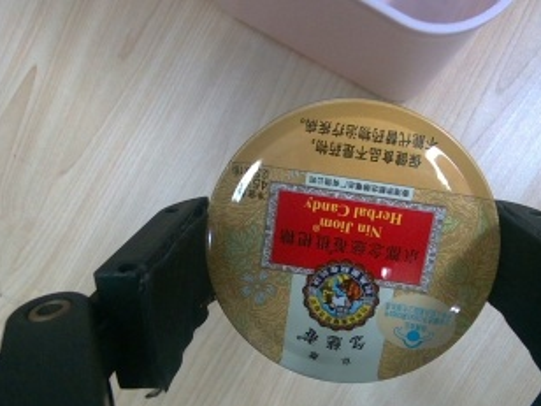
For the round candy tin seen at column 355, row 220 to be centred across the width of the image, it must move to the left.
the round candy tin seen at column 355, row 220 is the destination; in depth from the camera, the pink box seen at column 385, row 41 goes closer
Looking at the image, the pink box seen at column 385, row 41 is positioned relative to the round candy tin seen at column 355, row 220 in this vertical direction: up.
